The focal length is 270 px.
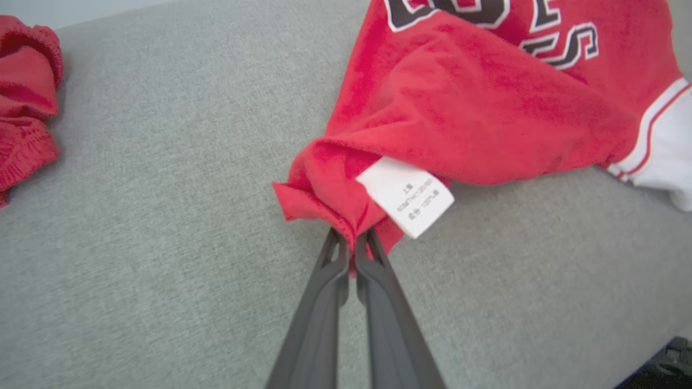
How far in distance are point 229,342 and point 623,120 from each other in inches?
10.73

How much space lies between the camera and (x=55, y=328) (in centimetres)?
12.5

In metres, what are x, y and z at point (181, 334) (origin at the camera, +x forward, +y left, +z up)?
(0.128, 0.082, -0.063)

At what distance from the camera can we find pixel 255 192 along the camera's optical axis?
0.516ft

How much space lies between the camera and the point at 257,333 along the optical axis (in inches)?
5.15

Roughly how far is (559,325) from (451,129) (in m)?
0.127

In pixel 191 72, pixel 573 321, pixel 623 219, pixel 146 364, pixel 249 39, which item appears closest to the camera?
pixel 146 364

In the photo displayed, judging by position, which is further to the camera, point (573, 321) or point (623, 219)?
point (623, 219)

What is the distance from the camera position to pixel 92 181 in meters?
0.157

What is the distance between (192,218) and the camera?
0.149 metres

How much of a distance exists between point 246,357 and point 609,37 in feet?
0.967

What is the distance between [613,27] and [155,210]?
312 mm

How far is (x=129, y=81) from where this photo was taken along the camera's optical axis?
197 millimetres

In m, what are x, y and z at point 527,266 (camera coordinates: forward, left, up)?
(0.154, -0.107, -0.036)

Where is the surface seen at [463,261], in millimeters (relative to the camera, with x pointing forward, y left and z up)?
(152, -67, -31)

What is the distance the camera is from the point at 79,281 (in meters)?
0.134

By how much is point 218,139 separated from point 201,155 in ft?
0.052

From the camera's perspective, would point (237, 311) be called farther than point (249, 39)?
No

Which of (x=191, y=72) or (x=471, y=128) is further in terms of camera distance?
(x=191, y=72)

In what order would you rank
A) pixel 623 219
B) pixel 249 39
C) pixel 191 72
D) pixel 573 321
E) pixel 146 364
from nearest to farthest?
pixel 146 364
pixel 573 321
pixel 623 219
pixel 191 72
pixel 249 39

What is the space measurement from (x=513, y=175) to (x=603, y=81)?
0.347ft

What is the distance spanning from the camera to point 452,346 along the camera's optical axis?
0.138 m

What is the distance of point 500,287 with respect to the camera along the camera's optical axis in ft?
0.489
